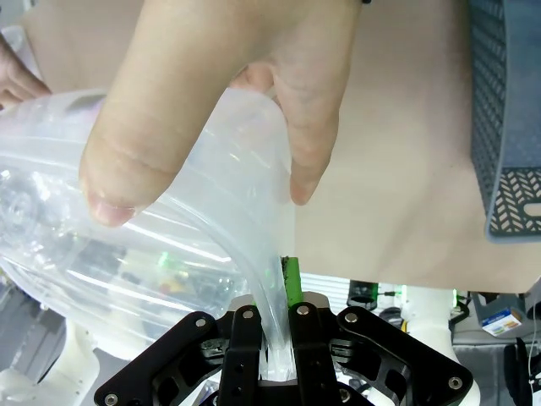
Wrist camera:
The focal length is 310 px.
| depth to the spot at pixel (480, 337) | 193.4 cm |
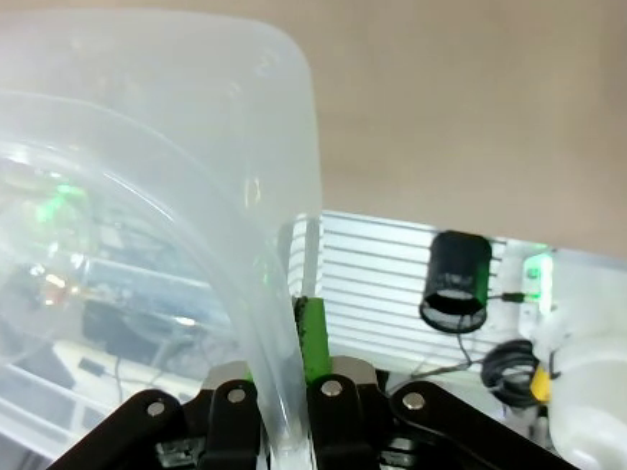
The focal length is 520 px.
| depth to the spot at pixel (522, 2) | 28.3 cm |
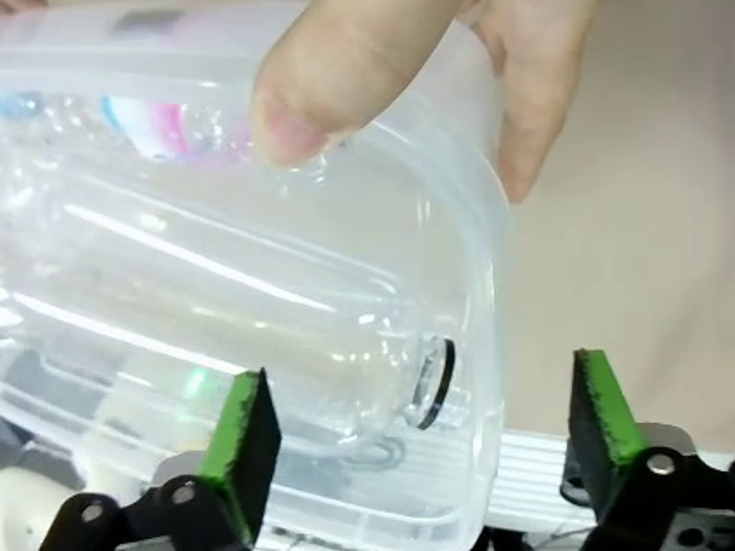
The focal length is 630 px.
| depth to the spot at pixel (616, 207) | 41.1 cm |
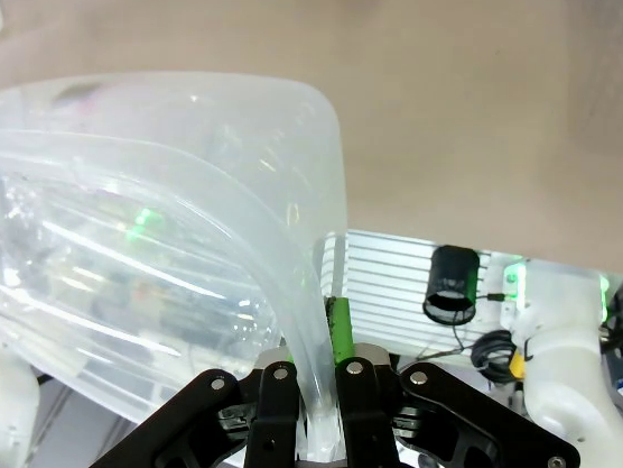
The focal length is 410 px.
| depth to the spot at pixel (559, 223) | 35.5 cm |
